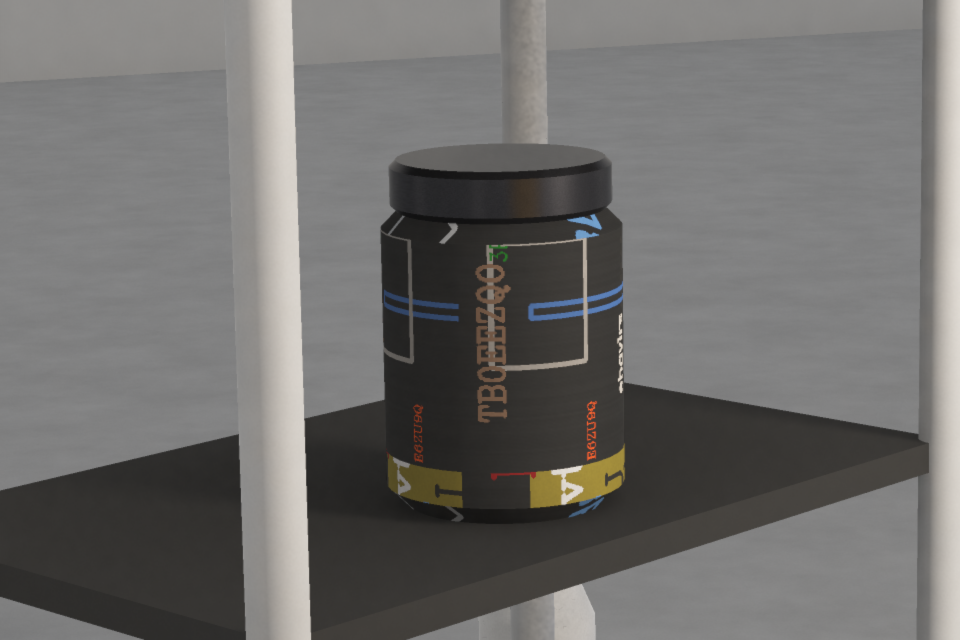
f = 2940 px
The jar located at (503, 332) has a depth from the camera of 2.7 ft.
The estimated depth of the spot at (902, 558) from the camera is 4.8 ft.
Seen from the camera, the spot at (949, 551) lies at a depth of 3.1 ft.
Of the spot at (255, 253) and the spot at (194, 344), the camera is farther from the spot at (194, 344).
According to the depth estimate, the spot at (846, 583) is 4.7 ft from the camera.
